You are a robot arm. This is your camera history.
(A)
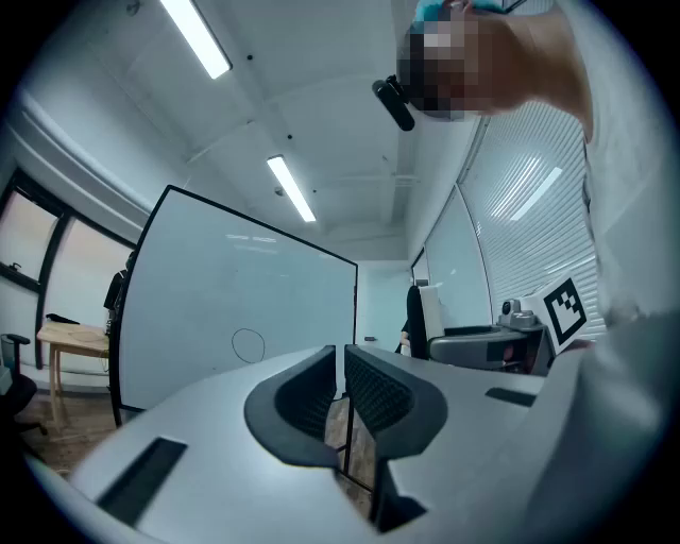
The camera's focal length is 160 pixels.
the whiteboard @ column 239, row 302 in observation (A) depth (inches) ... 23.7
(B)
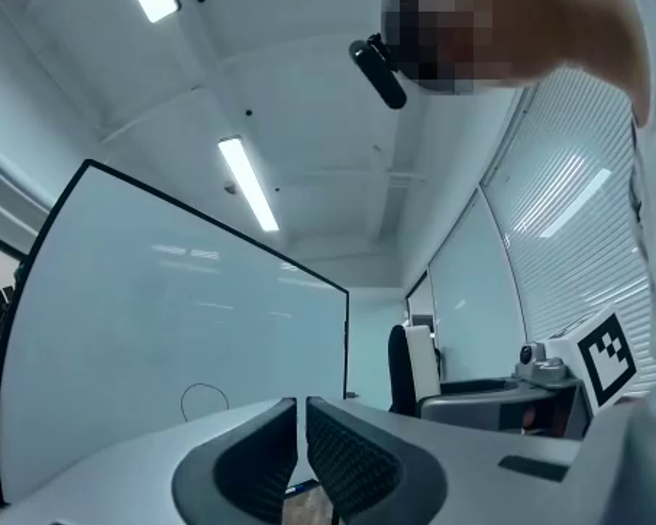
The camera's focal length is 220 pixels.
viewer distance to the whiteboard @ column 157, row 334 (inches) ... 16.6
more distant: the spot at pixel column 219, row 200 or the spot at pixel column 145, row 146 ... spot at pixel column 219, row 200
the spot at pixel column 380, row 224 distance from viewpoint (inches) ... 133.6
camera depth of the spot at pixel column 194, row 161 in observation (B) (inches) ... 81.3
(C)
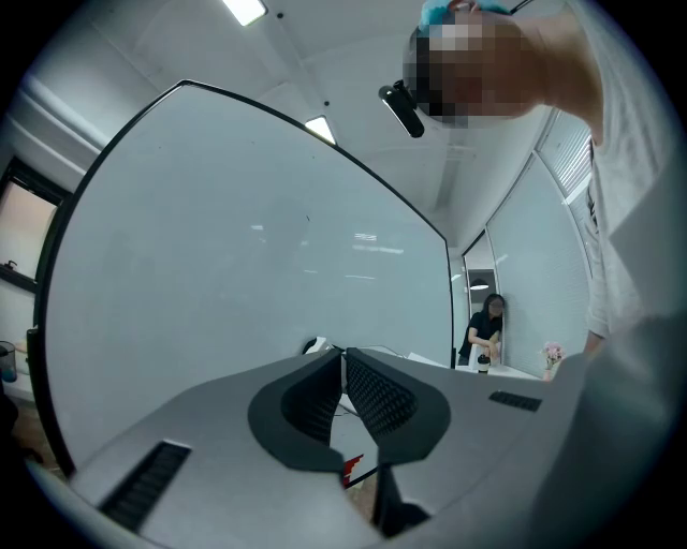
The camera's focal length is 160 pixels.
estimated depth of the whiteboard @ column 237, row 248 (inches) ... 8.3
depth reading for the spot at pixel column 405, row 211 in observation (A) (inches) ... 125.5
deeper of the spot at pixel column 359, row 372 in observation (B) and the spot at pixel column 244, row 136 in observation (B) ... spot at pixel column 359, row 372 in observation (B)
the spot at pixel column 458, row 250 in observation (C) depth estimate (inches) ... 96.6
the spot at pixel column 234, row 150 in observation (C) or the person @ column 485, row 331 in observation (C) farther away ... person @ column 485, row 331 in observation (C)
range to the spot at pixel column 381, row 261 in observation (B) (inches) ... 141.0
